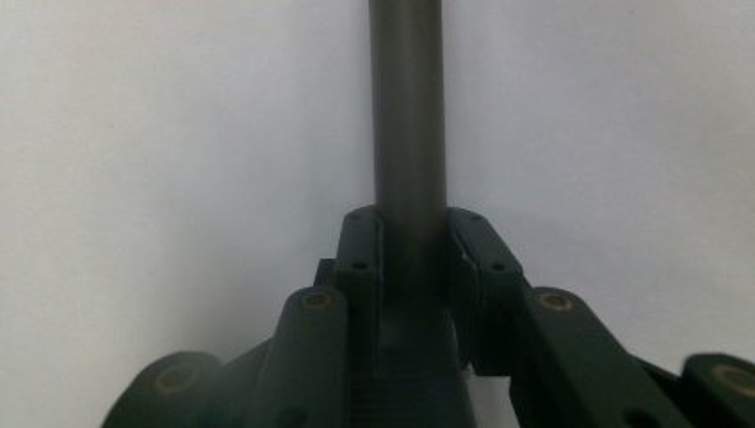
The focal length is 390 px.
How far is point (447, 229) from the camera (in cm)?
8.8
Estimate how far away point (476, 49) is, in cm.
11.2
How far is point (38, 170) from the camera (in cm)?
12.7
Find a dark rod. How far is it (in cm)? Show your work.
Location: (405, 20)
Edges: (374, 150), (443, 148)
Apparent span = √((443 - 374)² + (150 - 148)²) = 69 px
Physical span ≈ 1.5 cm
Depth = focal length · physical span / apparent span = 390 · 1.5 / 69 = 8.5 cm
